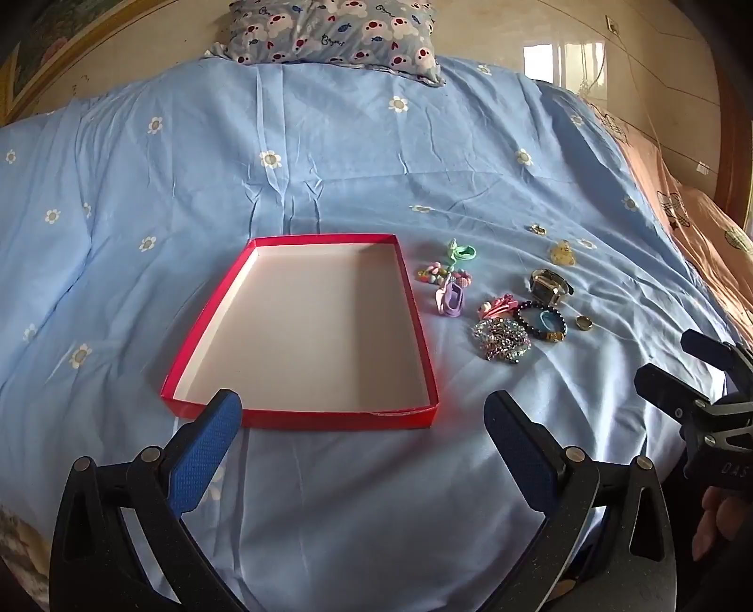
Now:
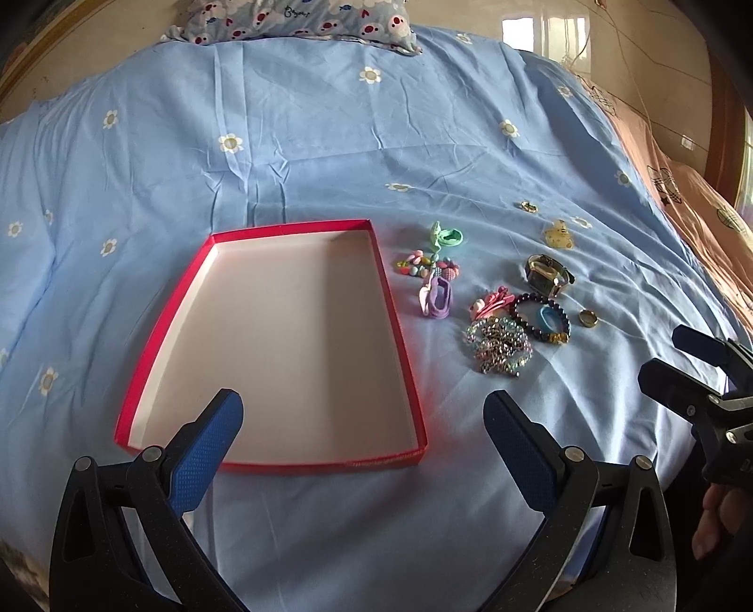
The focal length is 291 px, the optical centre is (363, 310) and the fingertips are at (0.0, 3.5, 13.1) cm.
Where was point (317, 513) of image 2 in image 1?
[340, 464]
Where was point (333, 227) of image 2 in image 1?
[363, 239]
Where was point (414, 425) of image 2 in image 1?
[428, 391]
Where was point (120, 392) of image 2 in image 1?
[163, 367]
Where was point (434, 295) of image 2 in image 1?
[449, 297]
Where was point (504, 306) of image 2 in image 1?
[509, 310]
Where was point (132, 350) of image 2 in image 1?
[174, 334]
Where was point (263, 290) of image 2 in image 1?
[300, 288]
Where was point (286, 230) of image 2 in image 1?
[321, 240]
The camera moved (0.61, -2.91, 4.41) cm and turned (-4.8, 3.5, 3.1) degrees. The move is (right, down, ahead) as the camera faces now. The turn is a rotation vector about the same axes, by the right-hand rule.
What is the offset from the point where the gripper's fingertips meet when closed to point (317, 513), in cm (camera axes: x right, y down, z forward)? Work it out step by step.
Same point in image 1: (340, 464)
Lens distortion: too large to triangulate
Depth by eye: about 13.7 cm
Right of the camera: about -2.7 cm
Down from the camera: about 11.8 cm
From the fingertips = (right, down, depth) - fingertips = (-2.7, 11.8, 13.7) - (0.0, 3.5, 13.1) = (-2.7, 8.3, 0.6) cm
Between the fingers? no
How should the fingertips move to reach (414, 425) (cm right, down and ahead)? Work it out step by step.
Same point in image 1: (428, 391)
Lens distortion: small
Corrected for the turn = (428, 391) rotated by (4.8, -3.5, -3.1) degrees = (412, 361)
Disparity in y = 361 - 425 = -64 px
Pixels from centre = 361 - 310 = 51 px
Depth = (focal length * move down - pixels from centre * move ahead) / disparity = (291 * (-2.91) - 51 * 4.41) / (-64) = (-846.81 - 224.91) / (-64) = -1071.72 / (-64) = 16.7 cm
Right of the camera: about 3.1 cm
Down from the camera: about 7.1 cm
From the fingertips = (right, down, depth) - fingertips = (3.1, 7.1, 16.7) - (0.0, 3.5, 13.1) = (3.1, 3.6, 3.6) cm
Between the fingers? no
